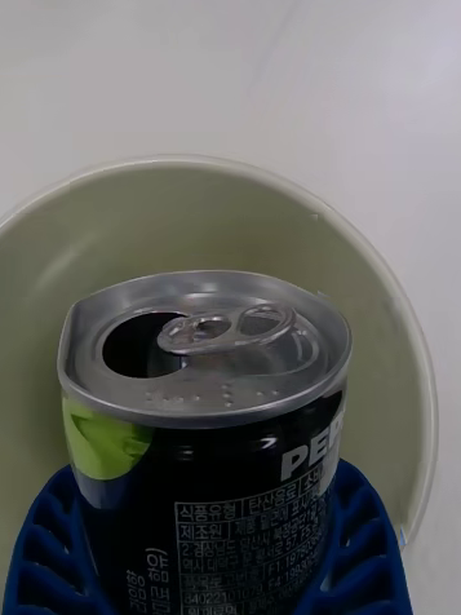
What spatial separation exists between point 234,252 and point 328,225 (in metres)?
0.071

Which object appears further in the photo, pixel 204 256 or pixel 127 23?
pixel 127 23

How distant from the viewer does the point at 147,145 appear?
46.9 cm

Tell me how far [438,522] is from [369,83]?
39.7 cm

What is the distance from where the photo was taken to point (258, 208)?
23.5 cm

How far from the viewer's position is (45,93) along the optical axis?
48.0 centimetres

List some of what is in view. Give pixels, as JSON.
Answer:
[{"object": "black-sided drink can", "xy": [208, 401]}]

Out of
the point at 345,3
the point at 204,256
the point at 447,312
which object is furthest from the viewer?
the point at 345,3

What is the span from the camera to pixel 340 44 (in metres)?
0.500

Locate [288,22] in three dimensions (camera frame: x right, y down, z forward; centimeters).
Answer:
(5.8, -28.7, 50.5)

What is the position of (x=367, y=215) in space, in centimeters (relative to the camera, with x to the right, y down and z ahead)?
(12.3, -8.3, 46.0)

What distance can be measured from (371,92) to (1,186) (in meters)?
0.360

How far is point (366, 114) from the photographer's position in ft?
1.586

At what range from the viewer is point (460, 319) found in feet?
1.443

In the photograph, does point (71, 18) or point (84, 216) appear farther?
point (71, 18)

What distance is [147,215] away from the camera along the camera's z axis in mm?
251

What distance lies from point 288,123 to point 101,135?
6.98 inches

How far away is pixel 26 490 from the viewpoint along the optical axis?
9.96 inches
